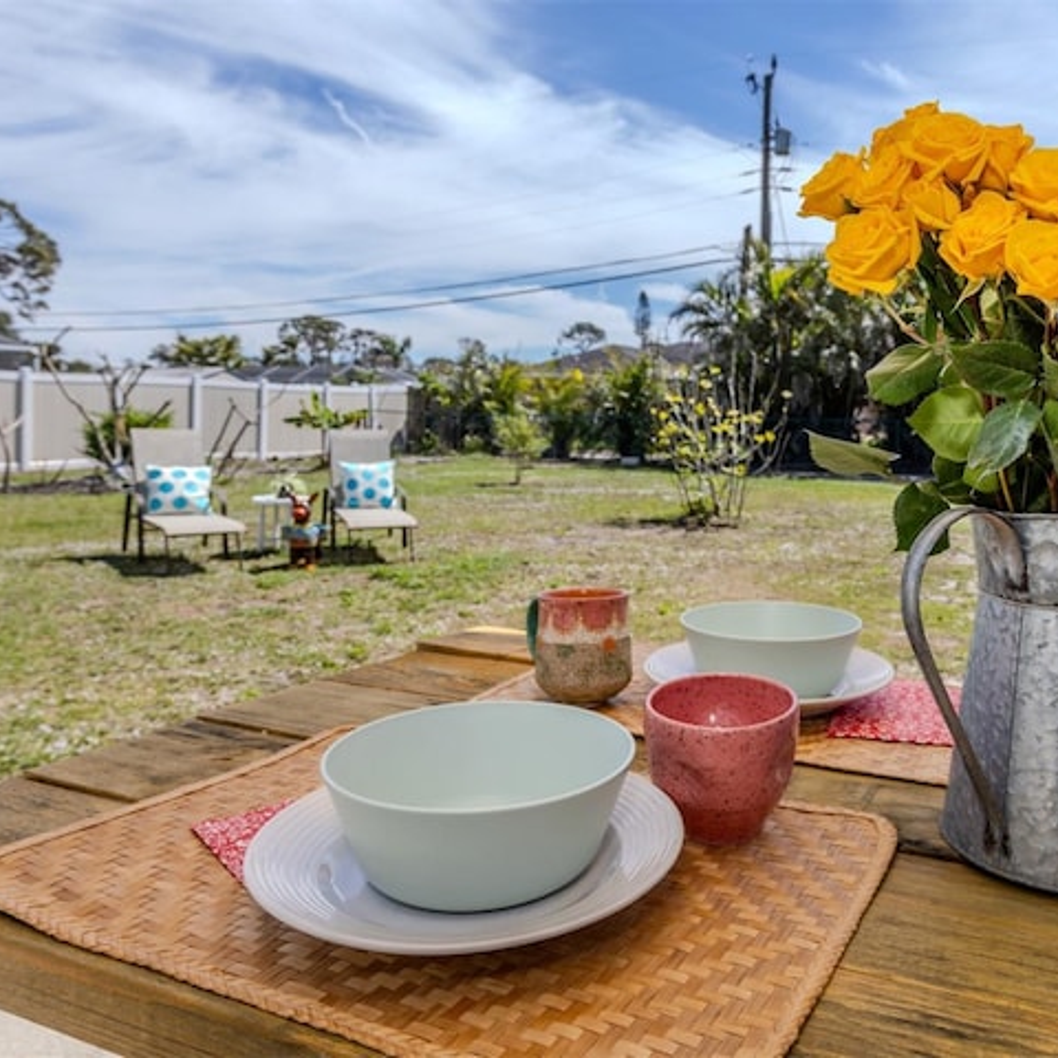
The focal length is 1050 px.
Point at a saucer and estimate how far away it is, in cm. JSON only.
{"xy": [382, 924], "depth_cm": 47.7}
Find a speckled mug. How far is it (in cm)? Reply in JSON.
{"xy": [721, 750], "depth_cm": 57.0}
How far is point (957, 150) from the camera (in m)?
0.52
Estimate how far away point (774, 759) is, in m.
0.58
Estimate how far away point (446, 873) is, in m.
0.47
